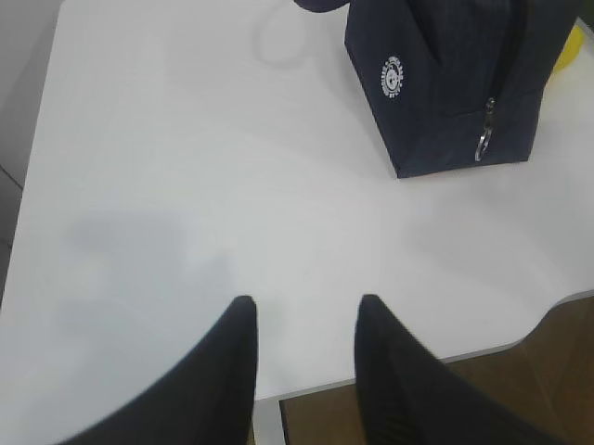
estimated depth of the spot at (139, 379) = 13.9 inches.
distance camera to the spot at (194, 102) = 20.0 inches.
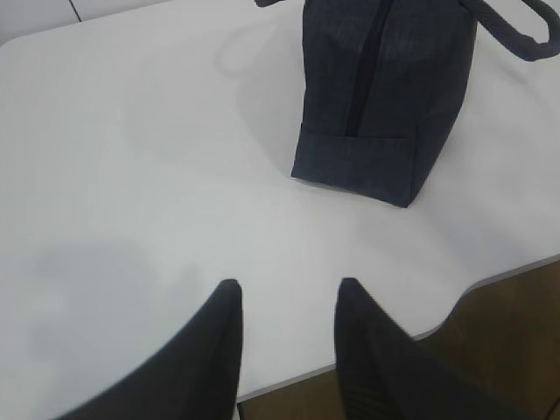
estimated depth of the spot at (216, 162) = 19.6 inches.
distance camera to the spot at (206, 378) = 2.8 inches.
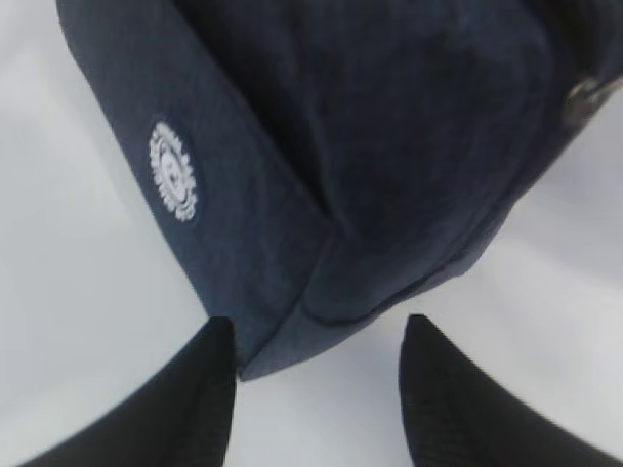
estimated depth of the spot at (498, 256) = 11.3 inches.
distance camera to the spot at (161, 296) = 10.7 inches.
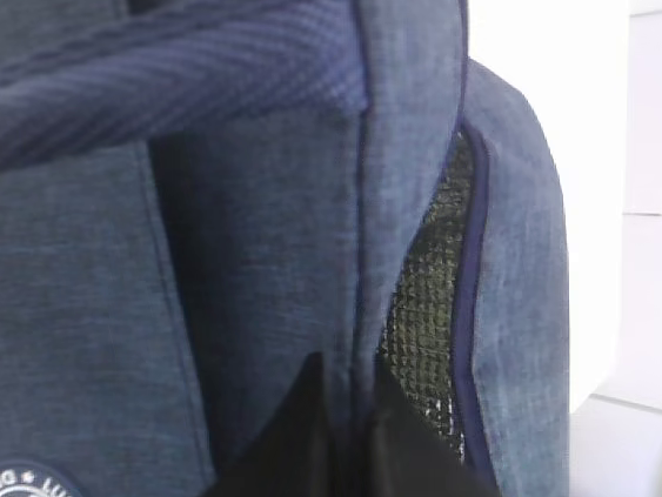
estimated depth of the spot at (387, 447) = 3.2 inches.
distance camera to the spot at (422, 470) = 3.0 inches.
